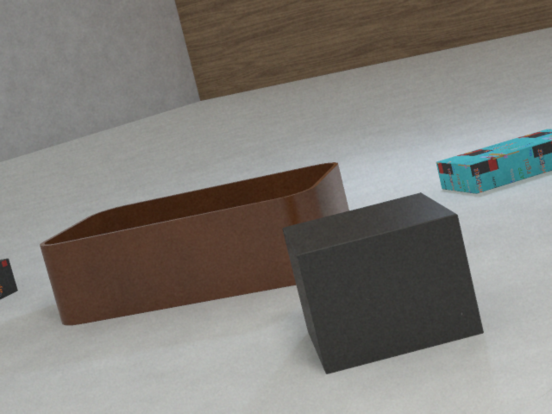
Q: What's the range from the camera to the surface at (286, 90)?
A: 4.57m
Q: Between the bin at (187, 245) and the surface at (279, 26), what's closest to the camera?
A: the bin at (187, 245)
Q: In terms of distance from the camera, does the box at (383, 281) exceed the surface at (25, 132)?
A: no
Q: I want to know how far the surface at (98, 218) is from the camera.
A: 1.30m
Q: Which lies at the greater depth: the surface at (155, 298) or the surface at (102, 388)?
A: the surface at (155, 298)
